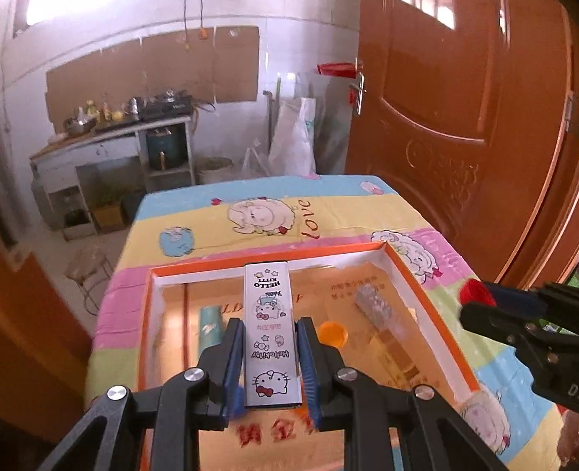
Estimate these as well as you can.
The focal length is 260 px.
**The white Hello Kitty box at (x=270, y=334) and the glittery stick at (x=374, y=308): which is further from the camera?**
the glittery stick

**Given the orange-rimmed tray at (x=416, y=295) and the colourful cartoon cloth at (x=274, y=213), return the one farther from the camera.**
the colourful cartoon cloth

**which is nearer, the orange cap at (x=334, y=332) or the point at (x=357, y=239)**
the orange cap at (x=334, y=332)

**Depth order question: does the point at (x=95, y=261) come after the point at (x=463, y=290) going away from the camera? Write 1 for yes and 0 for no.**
1

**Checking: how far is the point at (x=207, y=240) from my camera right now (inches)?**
14.2 inches

